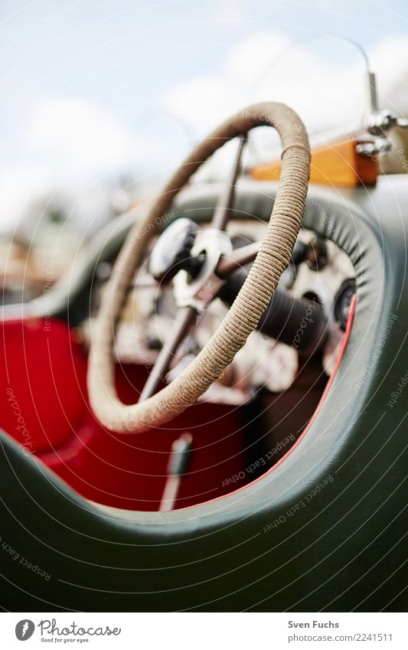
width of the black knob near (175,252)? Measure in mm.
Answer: 78 millimetres
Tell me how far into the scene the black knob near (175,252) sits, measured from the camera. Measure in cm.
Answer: 106.7 centimetres
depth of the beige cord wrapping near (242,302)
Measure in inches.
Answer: 37.5 inches
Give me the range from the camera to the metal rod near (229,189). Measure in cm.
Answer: 120.7 centimetres
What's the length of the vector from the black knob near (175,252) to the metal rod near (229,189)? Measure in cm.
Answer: 17.9 centimetres
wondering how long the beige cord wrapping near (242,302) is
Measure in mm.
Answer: 391 millimetres
